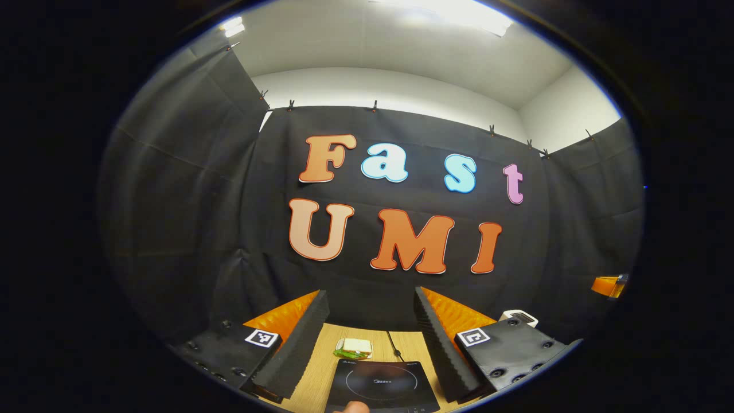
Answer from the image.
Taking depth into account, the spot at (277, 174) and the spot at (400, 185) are 25 inches apart.
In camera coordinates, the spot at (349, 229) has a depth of 32 inches.
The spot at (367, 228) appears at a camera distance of 32 inches.
